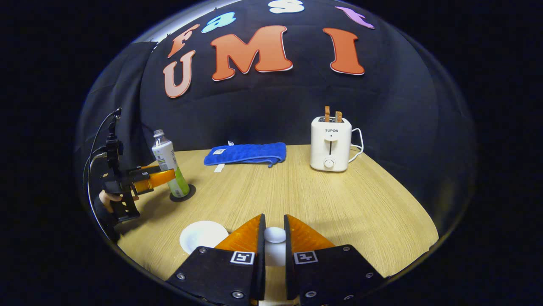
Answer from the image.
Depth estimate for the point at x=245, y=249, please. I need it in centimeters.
Relative to the camera, the point at x=245, y=249 sits at a depth of 7.9 cm.
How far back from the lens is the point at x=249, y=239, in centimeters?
The point at x=249, y=239 appears at a camera distance of 9.3 cm.
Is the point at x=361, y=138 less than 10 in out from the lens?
no
